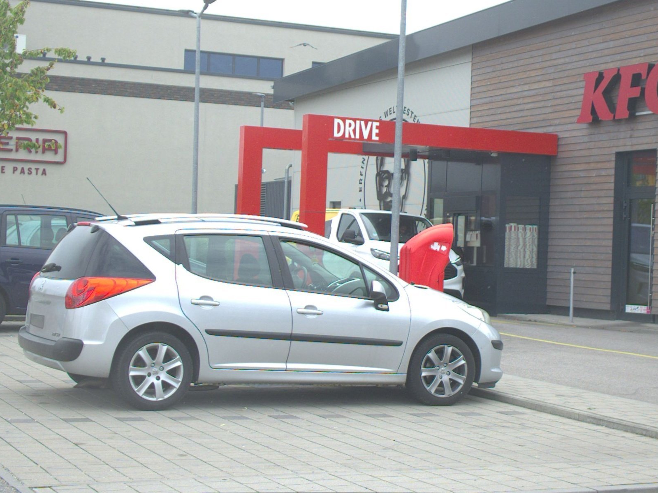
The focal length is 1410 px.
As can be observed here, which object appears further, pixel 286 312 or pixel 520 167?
pixel 520 167

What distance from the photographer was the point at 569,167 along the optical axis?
88.1 feet

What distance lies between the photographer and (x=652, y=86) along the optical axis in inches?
966

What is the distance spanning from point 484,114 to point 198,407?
19.7 m

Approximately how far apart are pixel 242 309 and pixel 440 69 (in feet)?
71.0

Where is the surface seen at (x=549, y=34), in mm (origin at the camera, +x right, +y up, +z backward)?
(4318, 4125, -27607)

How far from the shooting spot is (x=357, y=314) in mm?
11401

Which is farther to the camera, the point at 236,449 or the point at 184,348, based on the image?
the point at 184,348

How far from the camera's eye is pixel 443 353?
11762 mm

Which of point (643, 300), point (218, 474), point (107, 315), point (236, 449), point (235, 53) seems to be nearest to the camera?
point (218, 474)

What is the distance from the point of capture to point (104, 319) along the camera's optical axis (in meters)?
10.5

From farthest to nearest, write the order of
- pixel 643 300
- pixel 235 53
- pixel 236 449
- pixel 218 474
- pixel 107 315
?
pixel 235 53 > pixel 643 300 > pixel 107 315 > pixel 236 449 > pixel 218 474

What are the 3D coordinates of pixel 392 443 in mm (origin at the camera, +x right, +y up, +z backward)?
(435, -1358, -9748)

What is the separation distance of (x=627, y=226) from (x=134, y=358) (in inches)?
633

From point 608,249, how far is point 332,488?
60.8 ft

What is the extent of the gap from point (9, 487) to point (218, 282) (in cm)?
358

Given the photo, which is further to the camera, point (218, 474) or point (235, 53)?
point (235, 53)

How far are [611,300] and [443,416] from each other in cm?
1479

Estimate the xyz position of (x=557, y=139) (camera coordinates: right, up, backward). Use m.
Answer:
(4.31, 2.01, -26.64)

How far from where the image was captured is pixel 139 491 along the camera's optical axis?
7.44 metres

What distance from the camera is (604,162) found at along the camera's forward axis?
84.3 feet

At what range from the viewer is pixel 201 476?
809cm

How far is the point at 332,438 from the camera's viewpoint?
9.92 m
